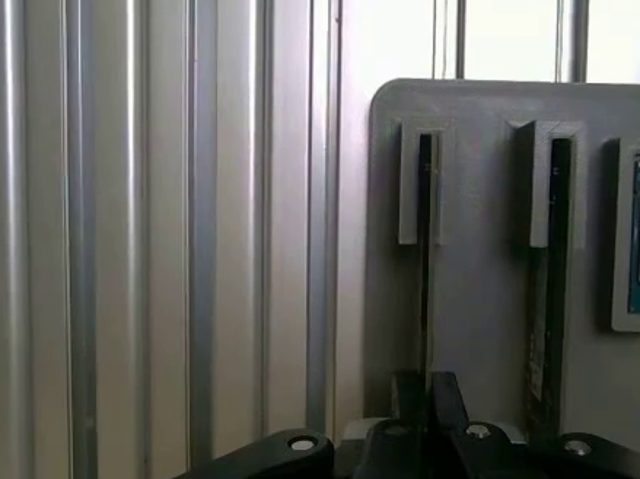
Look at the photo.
Is the ram at pixel x=424, y=238 further away from the camera than the spot at x=222, y=339? Return a boolean. (Use 'null' if it's out of view.)
False
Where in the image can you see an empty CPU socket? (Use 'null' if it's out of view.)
null
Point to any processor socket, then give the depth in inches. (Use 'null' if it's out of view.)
null
